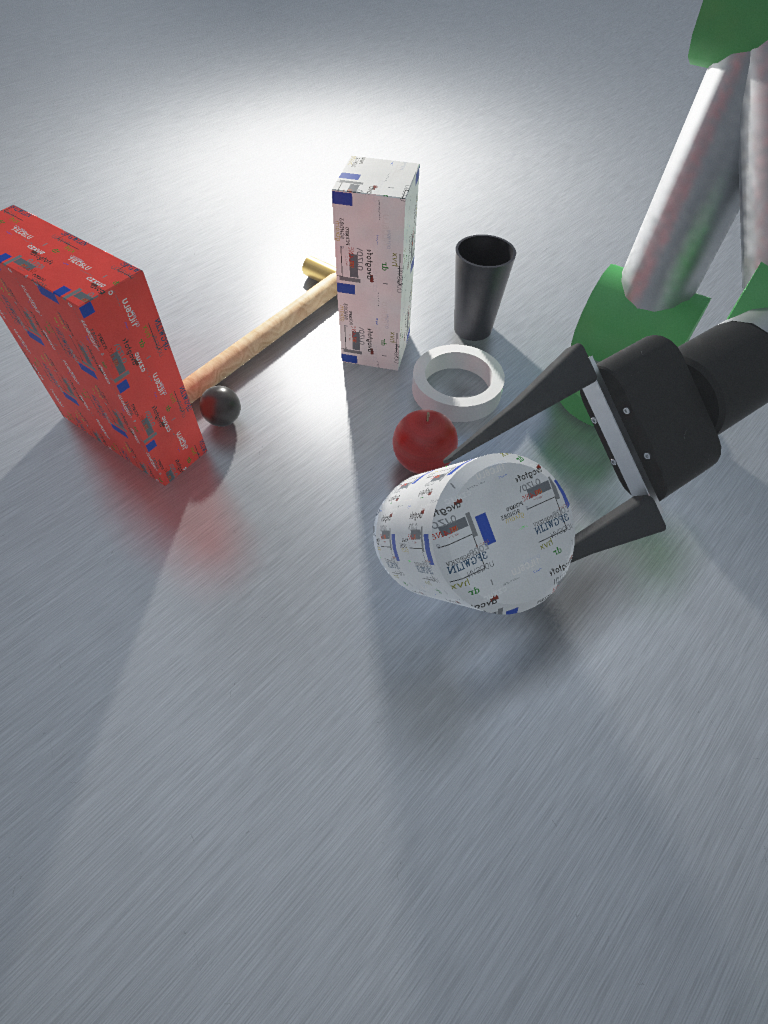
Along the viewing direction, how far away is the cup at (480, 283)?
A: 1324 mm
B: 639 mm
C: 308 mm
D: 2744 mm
B
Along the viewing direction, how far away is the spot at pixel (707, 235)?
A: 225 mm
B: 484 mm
B
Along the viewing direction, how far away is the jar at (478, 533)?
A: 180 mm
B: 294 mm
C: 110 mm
B
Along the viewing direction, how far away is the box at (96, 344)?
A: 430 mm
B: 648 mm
A
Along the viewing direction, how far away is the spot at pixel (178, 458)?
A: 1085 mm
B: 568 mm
B
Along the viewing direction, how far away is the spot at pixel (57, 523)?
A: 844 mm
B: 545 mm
B
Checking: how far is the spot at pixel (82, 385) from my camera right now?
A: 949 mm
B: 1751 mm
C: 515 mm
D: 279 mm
C
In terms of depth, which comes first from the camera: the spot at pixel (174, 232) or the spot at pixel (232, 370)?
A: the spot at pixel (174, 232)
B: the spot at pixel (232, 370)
B
